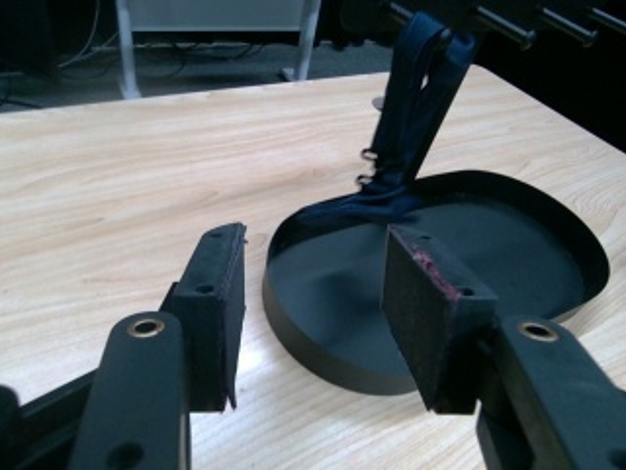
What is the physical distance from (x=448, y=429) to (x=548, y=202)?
0.250 metres

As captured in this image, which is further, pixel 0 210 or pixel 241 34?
pixel 241 34

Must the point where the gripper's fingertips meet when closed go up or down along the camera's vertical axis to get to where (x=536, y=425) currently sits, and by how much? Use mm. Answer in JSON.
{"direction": "down", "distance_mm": 17}

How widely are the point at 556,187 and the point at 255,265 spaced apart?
1.180ft

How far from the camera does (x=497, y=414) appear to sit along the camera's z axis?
0.071 metres

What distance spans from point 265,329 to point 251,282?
4.0 cm

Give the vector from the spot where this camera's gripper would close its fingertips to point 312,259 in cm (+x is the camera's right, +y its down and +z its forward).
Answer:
(-0.1, 1.2, 22.2)

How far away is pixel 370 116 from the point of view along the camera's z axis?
1.706 ft

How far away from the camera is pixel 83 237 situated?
0.304 meters

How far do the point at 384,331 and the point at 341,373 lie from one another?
0.195 feet

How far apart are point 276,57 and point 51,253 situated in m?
1.948

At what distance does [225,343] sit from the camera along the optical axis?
76mm

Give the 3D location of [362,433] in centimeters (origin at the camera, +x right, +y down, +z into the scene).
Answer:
(2.9, 11.6, 25.1)

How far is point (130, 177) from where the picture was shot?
0.361m

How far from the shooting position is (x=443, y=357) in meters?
0.077

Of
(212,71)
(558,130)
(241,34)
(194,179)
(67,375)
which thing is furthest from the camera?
(241,34)

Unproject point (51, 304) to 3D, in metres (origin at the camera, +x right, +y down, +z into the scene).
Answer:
(-0.170, 0.045, 0.261)

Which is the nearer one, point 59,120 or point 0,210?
point 0,210

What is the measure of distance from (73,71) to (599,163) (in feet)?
5.859

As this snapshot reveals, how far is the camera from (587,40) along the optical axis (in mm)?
260

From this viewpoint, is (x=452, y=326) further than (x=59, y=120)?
No

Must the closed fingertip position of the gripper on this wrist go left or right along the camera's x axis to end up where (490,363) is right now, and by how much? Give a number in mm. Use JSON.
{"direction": "right", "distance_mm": 30}

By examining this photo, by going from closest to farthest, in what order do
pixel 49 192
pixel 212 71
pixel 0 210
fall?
pixel 0 210 < pixel 49 192 < pixel 212 71

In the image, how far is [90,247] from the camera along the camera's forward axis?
0.299m

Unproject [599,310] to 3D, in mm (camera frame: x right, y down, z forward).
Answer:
(232, 62, 367)

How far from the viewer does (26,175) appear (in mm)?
335

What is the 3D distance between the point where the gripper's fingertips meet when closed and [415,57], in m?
0.128
